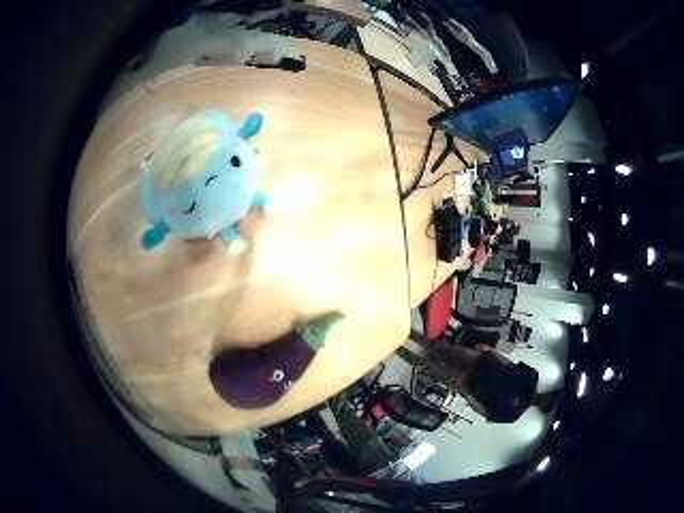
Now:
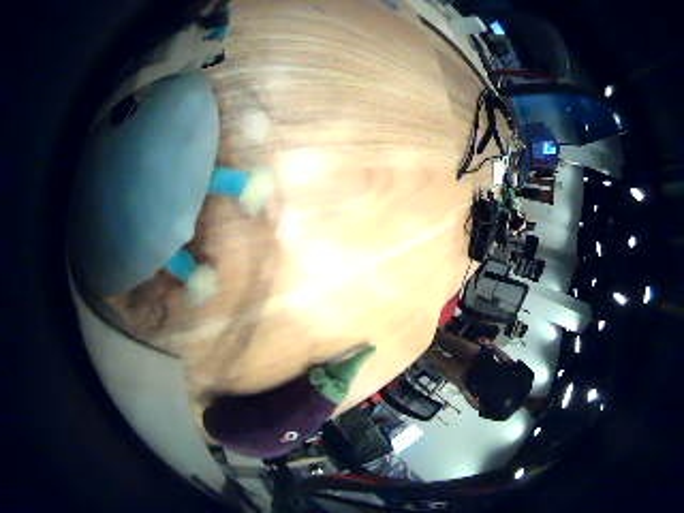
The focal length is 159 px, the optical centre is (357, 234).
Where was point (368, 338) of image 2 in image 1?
[340, 307]
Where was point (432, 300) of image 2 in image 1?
[395, 286]
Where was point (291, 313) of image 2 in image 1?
[286, 273]
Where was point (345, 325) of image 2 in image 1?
[320, 290]
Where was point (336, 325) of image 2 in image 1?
[314, 289]
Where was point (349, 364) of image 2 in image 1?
[324, 320]
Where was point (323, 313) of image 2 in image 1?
[305, 277]
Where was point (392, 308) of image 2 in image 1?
[355, 284]
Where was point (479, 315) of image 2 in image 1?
[476, 322]
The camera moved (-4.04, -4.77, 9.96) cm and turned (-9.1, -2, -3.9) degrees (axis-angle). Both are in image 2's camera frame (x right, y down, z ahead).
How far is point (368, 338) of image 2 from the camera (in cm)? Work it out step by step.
In image 1: (340, 307)
Lens distortion: too large to triangulate
Depth by eye ≈ 17.4 cm
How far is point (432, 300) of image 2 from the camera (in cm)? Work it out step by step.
In image 1: (395, 286)
Lens distortion: too large to triangulate
Depth by eye ≈ 24.8 cm
